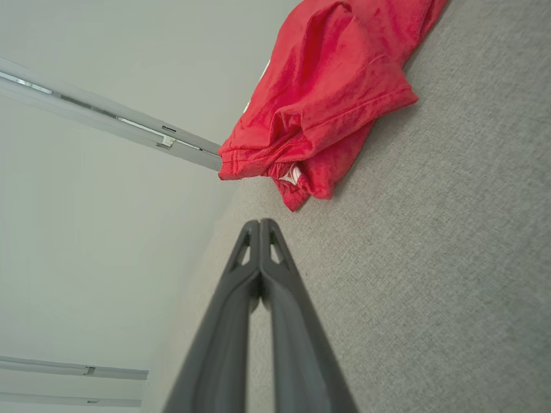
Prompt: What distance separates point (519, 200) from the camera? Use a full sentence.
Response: Seen from the camera, point (519, 200) lies at a depth of 124 millimeters.

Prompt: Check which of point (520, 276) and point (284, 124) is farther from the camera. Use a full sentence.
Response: Seen from the camera, of point (520, 276) and point (284, 124) the further one is point (284, 124).

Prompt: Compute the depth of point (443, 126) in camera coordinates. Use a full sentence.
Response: The z-distance from the camera to point (443, 126) is 159 millimeters.

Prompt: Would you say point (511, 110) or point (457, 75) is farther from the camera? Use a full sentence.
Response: In terms of distance to the camera, between point (511, 110) and point (457, 75) the larger belongs to point (457, 75).

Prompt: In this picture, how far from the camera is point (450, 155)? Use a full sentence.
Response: Point (450, 155) sits 151 millimeters from the camera.

